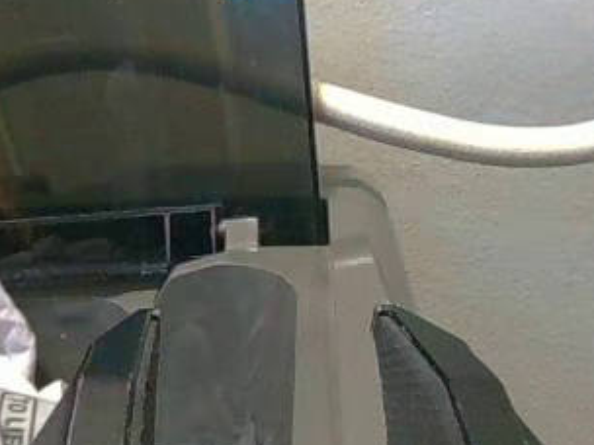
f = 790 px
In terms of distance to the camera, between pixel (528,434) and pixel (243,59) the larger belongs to pixel (243,59).
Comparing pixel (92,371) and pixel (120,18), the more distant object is pixel (120,18).
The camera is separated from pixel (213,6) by 32.8 cm.
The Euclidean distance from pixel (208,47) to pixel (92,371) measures 26.5 cm.
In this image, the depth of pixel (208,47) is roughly 33.4 cm.
